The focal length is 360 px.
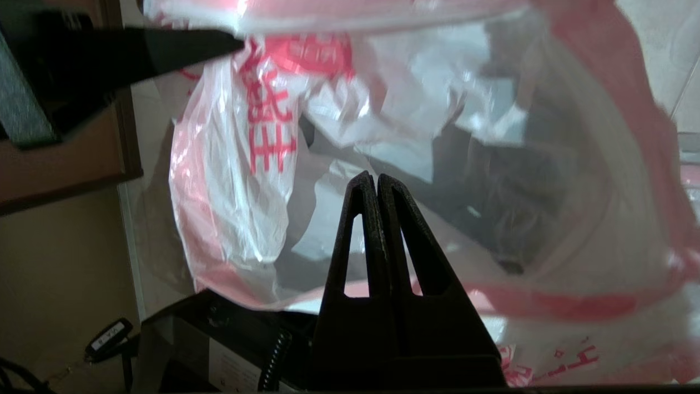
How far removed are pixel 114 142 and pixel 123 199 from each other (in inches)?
6.39

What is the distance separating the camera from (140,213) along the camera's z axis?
2.699 ft

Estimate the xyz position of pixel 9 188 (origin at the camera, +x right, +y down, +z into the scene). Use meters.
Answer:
(-0.571, -0.014, 0.590)

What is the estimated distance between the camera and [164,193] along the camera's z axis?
0.777 metres

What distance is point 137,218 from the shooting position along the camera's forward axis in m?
0.833

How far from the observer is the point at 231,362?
0.450 meters

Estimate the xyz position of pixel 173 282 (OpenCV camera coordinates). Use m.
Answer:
(-0.414, 0.201, 0.830)

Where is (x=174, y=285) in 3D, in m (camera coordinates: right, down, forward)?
(-0.414, 0.208, 0.832)

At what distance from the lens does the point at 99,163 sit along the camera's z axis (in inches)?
27.99

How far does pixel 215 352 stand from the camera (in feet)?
1.512

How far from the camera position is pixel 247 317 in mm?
493

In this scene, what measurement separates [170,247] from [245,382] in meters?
0.469

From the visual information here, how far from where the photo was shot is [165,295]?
85.6cm

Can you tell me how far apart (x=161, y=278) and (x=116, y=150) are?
0.313m

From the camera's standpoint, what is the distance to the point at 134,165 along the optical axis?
773mm

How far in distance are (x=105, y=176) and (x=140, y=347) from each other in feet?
1.254
